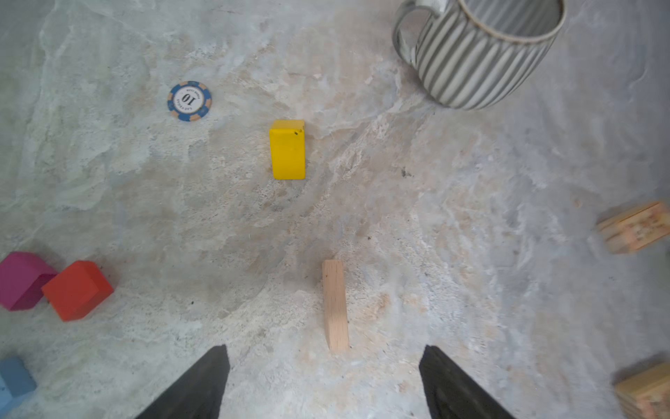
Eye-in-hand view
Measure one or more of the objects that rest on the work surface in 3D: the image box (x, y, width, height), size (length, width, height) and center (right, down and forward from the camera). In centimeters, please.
- red cube: [42, 260, 71, 62], [3.6, 3.6, 1.5], [-19.5, 5.9, 17.0] cm
- yellow block: [269, 120, 36, 59], [4.7, 3.0, 2.9], [-4.2, -5.1, 21.1] cm

